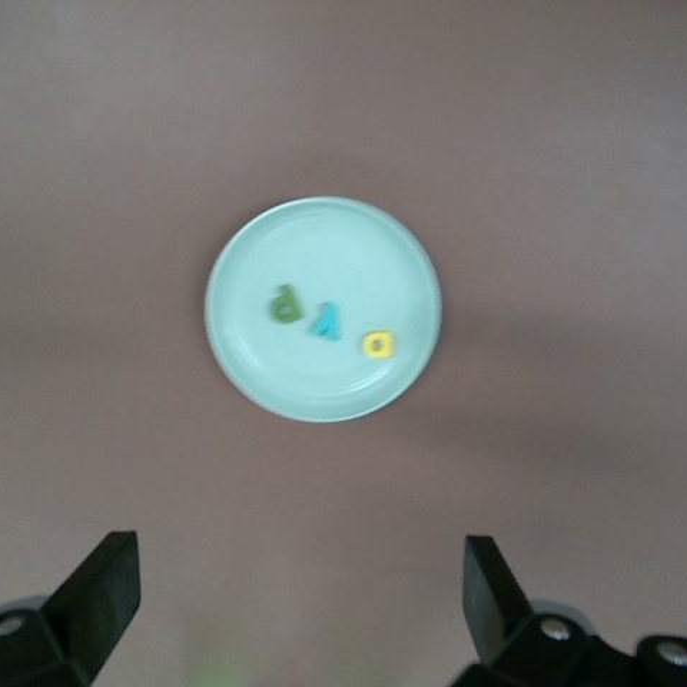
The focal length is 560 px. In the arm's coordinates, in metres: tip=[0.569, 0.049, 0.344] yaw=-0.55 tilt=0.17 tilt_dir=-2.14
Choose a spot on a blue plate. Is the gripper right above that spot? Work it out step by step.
Blue plate: at (325, 294)
Spot straight below the gripper: (327, 306)
Offset right in the picture ≈ -0.001 m
Offset up in the picture ≈ 0.010 m
Picture right, in the arm's axes = (cos(yaw), sin(yaw)) = (cos(-0.55), sin(-0.55)) = (0.853, -0.523)
Picture up, in the arm's axes = (-sin(yaw), cos(yaw)) = (0.523, 0.853)
Move = offset right * picture right + offset up * picture up = -0.001 * (0.853, -0.523) + 0.010 * (0.523, 0.853) = (0.004, 0.009) m
Target = tip + move = (0.569, 0.049) + (0.004, 0.009) = (0.573, 0.058) m
Distance to move = sqrt(0.004^2 + 0.009^2) = 0.010 m
Lined up (within 0.02 m)? 0.010 < 0.02, so yes
